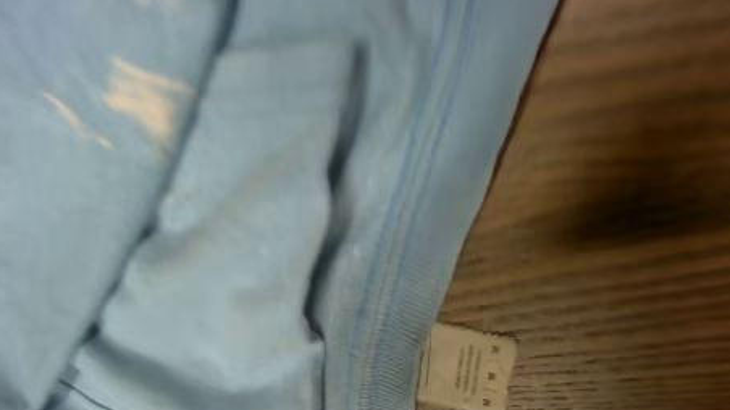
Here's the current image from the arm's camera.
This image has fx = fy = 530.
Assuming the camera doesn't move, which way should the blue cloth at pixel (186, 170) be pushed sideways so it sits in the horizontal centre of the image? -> Right
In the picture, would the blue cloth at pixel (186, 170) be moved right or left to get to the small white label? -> Right
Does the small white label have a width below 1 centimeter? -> No
